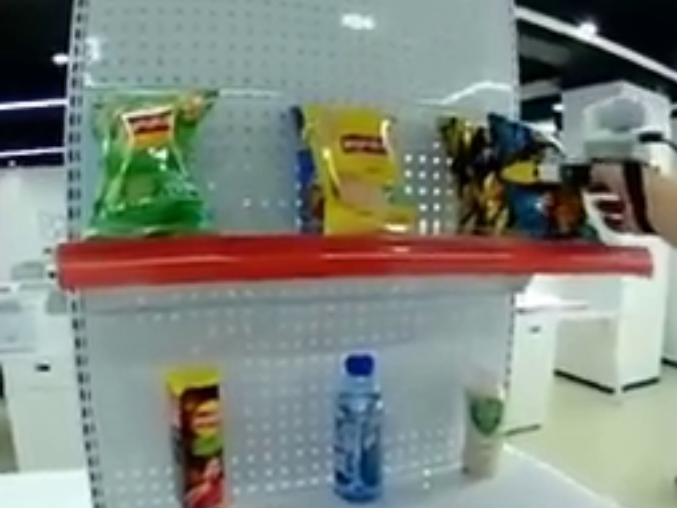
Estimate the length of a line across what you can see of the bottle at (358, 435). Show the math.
True size ≈ 21.1 cm
Edge pixels: (358, 354), (358, 501)
Apparent size = 501 - 354 = 147 px
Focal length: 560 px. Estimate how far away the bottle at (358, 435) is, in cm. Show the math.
Depth = focal length × true size / apparent size = 560 × 21.1 / 147 = 80.4 cm
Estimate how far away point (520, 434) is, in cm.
340.7
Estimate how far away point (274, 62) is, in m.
0.72
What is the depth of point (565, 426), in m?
3.48
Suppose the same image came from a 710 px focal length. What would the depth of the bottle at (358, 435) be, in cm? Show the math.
Depth = focal length × true size / apparent size = 710 × 21.1 / 147 = 101.9 cm
